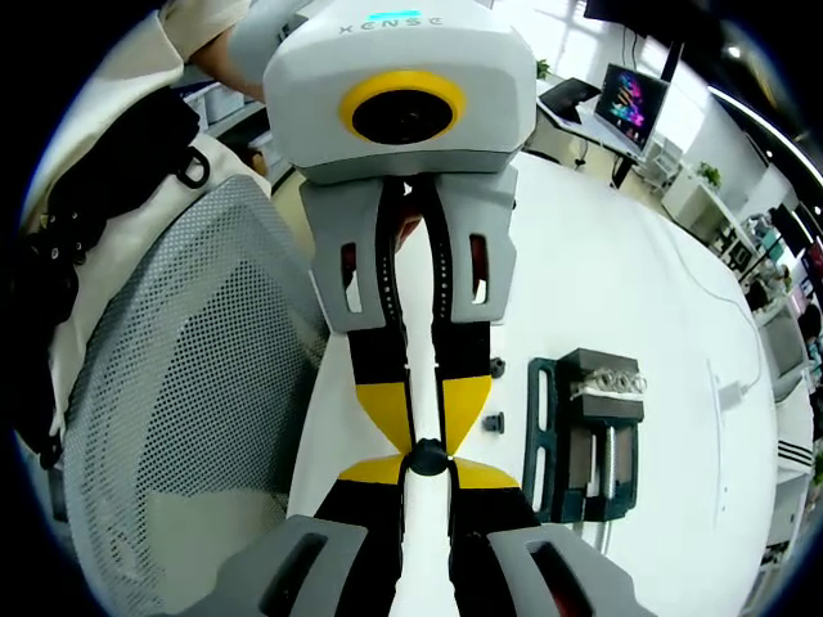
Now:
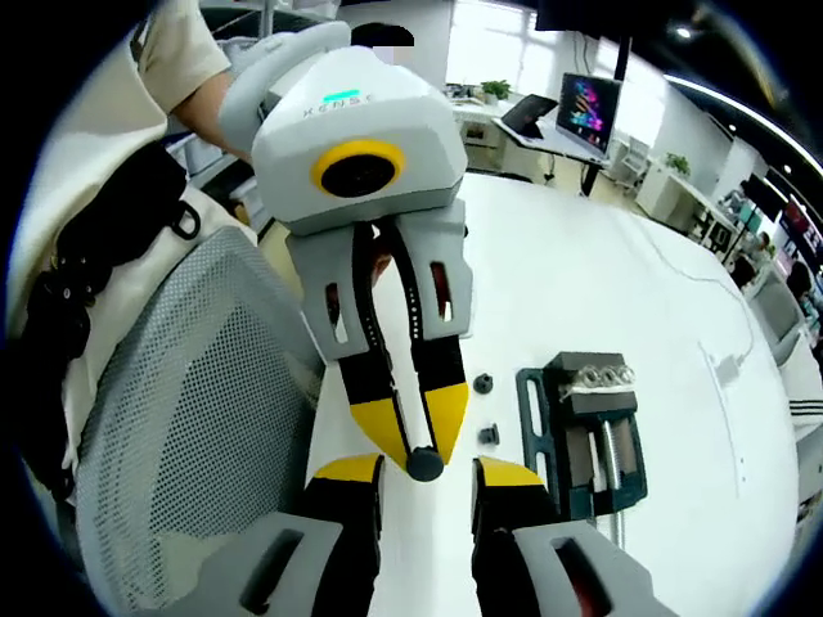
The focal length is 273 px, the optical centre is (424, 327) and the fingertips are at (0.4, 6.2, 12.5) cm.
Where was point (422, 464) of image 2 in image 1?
[426, 458]
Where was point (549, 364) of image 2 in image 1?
[564, 357]
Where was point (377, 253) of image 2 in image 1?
[405, 213]
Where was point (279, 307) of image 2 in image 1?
[288, 263]
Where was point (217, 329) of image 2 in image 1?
[219, 284]
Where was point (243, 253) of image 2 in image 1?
[254, 205]
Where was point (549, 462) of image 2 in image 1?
[549, 459]
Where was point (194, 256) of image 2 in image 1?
[200, 206]
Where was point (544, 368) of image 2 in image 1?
[558, 360]
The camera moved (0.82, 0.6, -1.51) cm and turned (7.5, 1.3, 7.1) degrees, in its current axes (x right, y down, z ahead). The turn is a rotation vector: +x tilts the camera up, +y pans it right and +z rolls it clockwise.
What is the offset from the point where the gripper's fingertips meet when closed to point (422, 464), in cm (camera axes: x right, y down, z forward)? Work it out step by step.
Match in image 1: (426, 458)
Lens distortion: small
Corrected for the turn = (426, 458) rotated by (-7.5, -1.3, -7.1) degrees = (439, 504)
Shift in y = 504 - 464 = 40 px
Pixels from centre = 504 - 327 = 177 px
Depth = (focal length × move down - pixels from centre × move ahead) / shift = (273 × 0.6 - 177 × (-1.51)) / 40 = (163.8 - (-267.27)) / 40 = 431.07 / 40 = 10.8 cm
Right of the camera ≈ -0.1 cm
Down from the camera ≈ 6.0 cm
Offset = (right, down, depth) - fingertips = (-0.1, 6.0, 10.8) - (0.4, 6.2, 12.5) = (-0.5, -0.2, -1.7) cm
Is that point where the fingertips would close? yes
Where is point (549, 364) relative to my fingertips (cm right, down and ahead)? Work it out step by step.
Match in image 1: (564, 357)
Lens distortion: too large to triangulate
Estimated depth ≈ 23.6 cm
Right of the camera ≈ 11.8 cm
Down from the camera ≈ 3.5 cm
Offset = (right, down, depth) - fingertips = (11.8, 3.5, 23.6) - (0.4, 6.2, 12.5) = (11.4, -2.7, 11.1) cm
Is that point where the fingertips would close? no
